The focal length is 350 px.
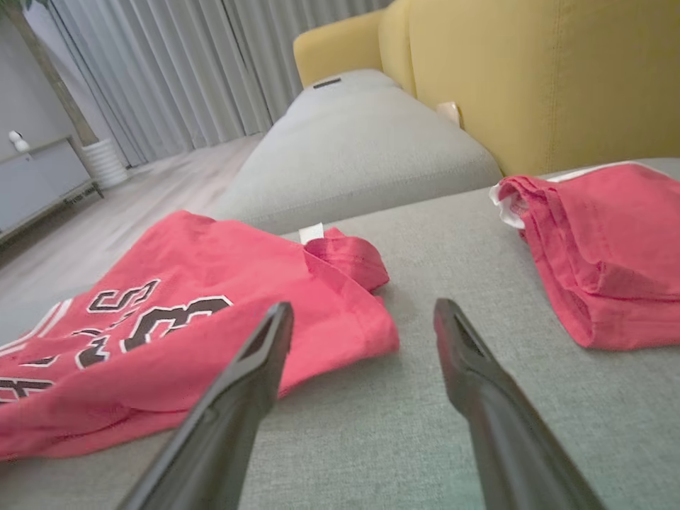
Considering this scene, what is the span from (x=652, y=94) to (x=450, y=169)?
0.28m

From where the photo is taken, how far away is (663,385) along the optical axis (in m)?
0.15

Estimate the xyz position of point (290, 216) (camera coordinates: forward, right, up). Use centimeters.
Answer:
(61.6, -8.4, 6.5)

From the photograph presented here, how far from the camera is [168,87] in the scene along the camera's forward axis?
3514 mm

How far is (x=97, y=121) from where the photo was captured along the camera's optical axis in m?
3.49

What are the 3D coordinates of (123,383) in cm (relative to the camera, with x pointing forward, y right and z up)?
(19.2, -12.0, -7.1)

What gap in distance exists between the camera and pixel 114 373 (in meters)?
0.19

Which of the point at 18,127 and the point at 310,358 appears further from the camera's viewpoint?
the point at 18,127

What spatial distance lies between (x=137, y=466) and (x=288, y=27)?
12.381ft

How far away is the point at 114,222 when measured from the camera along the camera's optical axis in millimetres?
2174

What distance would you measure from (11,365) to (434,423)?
0.970 ft

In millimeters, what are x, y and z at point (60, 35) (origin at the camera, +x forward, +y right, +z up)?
(3222, -2459, 1931)

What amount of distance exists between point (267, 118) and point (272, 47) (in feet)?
2.03

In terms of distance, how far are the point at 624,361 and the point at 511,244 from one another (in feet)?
0.40

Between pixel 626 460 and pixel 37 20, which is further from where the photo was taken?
pixel 37 20

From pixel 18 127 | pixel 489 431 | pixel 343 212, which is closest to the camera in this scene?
pixel 489 431

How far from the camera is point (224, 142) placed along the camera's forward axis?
3693mm

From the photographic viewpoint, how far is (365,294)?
204 millimetres

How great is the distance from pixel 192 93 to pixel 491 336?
3994 millimetres

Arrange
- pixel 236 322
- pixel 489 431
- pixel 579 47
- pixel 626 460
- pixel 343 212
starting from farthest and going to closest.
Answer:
pixel 343 212 → pixel 579 47 → pixel 236 322 → pixel 626 460 → pixel 489 431

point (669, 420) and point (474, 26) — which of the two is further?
point (474, 26)

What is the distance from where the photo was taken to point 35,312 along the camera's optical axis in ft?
1.38

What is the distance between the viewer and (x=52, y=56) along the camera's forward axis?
3.06m
